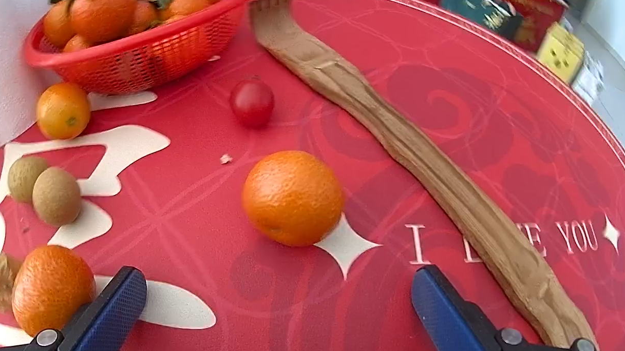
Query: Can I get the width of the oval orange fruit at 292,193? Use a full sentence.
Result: To fit around the oval orange fruit at 292,193, the fingers should spread 3.4 cm.
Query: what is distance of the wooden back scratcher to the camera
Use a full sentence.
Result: Looking through the camera, the wooden back scratcher is about 9.7 cm away.
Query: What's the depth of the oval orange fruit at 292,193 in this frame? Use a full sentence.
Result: The oval orange fruit at 292,193 lies at roughly 9.9 cm from the camera.
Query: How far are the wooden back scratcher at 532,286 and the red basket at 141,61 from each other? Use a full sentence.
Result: Going straight from the wooden back scratcher at 532,286 to the red basket at 141,61 covers 21.6 cm.
